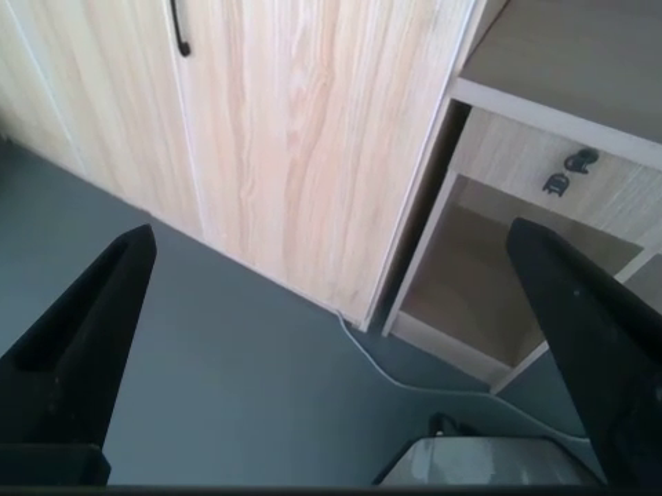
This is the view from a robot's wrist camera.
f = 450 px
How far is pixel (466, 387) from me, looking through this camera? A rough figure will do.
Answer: 103 cm
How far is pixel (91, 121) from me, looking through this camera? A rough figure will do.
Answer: 90 cm
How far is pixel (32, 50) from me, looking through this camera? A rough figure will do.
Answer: 83 cm
